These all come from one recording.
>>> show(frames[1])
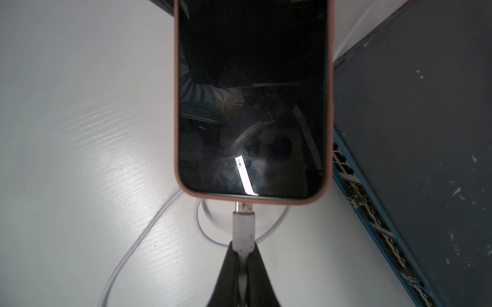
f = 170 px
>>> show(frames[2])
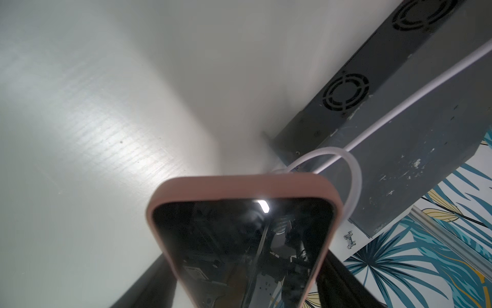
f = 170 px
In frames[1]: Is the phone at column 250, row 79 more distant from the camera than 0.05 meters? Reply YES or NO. YES
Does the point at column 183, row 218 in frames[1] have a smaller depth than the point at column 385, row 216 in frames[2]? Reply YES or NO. YES
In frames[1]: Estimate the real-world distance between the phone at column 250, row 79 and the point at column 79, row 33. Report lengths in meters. about 0.172 meters
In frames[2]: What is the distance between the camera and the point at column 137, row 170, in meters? about 0.141 meters
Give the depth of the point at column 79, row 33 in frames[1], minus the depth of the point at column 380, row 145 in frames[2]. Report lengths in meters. -0.041 meters
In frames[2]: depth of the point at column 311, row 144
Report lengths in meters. about 0.151 meters
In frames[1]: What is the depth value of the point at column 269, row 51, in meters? about 0.075 meters
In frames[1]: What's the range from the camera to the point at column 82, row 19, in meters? about 0.148 meters
